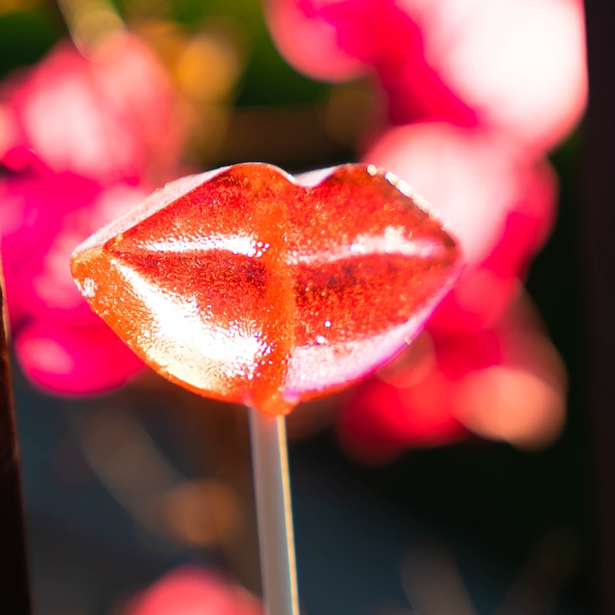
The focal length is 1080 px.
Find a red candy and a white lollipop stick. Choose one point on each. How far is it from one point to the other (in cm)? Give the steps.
Red candy: at (269, 280), depth ≈ 12.4 cm
White lollipop stick: at (273, 513), depth ≈ 13.0 cm
Gap in the image plane ≈ 2.8 cm
Depth gap = 13.0 - 12.4 = 0.6 cm
Total distance = √(gap in the image plane² + depth gap²) = √(2.8² + 0.6²) = 2.9 cm
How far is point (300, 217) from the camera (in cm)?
12.4
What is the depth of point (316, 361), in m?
0.130
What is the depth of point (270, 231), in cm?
12.3
